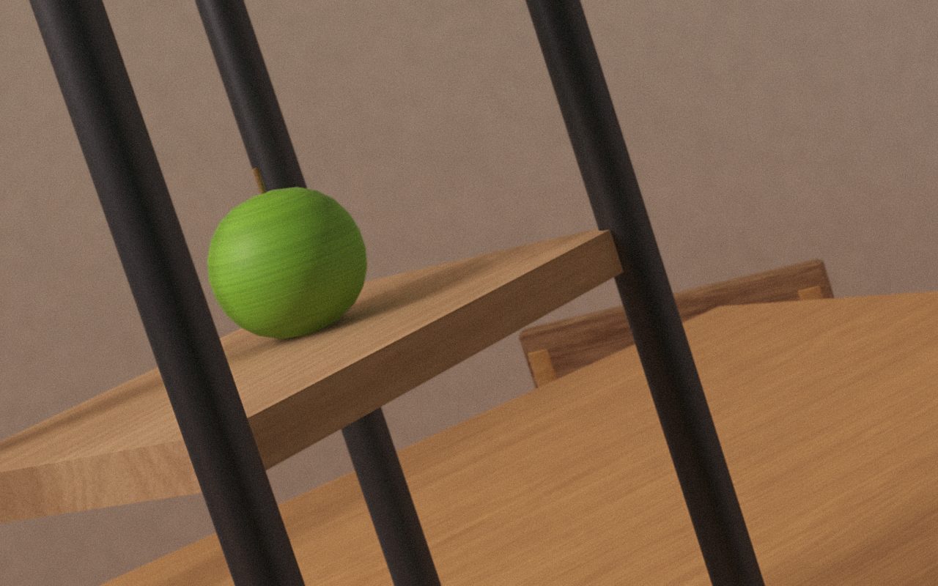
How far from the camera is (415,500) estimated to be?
5.095ft

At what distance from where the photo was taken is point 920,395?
1378mm

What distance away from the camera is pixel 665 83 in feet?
14.110

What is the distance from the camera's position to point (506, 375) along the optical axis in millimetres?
4215

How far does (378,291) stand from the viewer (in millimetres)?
861

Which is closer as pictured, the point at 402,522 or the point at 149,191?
the point at 149,191

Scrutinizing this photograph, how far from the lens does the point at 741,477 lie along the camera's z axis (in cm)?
132.1

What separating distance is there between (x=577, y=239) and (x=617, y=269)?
0.020 meters

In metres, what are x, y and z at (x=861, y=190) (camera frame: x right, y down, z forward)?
(0.838, -0.218, 4.446)

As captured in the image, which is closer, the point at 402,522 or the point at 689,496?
the point at 689,496

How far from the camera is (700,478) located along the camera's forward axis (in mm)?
830

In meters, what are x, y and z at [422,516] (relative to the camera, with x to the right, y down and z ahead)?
(-0.033, 0.161, 1.496)

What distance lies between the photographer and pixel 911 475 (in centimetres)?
120.5

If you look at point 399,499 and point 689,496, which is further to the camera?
point 399,499

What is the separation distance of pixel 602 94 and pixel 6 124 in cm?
322.9

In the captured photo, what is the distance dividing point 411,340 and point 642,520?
608 mm

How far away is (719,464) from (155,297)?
0.292 m

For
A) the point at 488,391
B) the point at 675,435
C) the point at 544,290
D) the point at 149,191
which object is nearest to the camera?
the point at 149,191

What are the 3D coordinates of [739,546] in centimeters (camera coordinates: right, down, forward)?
(10.8, 10.2, 83.4)

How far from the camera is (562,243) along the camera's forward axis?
82.2 centimetres

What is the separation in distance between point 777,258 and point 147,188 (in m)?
3.844

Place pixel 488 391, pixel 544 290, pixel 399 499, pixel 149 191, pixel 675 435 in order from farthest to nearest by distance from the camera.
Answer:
pixel 488 391 > pixel 399 499 > pixel 675 435 > pixel 544 290 > pixel 149 191

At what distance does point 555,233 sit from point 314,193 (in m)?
3.455
